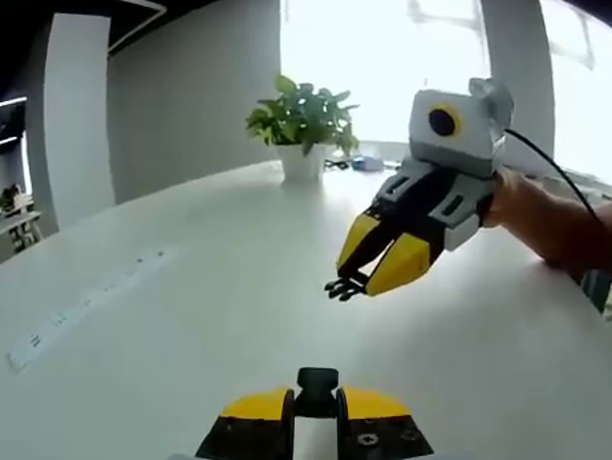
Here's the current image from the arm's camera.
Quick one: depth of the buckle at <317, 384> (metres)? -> 0.118 metres
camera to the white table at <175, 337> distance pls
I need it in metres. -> 0.214 metres
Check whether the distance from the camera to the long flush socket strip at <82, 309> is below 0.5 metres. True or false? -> True
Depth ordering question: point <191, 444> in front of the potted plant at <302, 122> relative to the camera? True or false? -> True
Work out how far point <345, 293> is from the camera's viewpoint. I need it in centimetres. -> 17.8 centimetres
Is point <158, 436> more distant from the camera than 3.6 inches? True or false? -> True
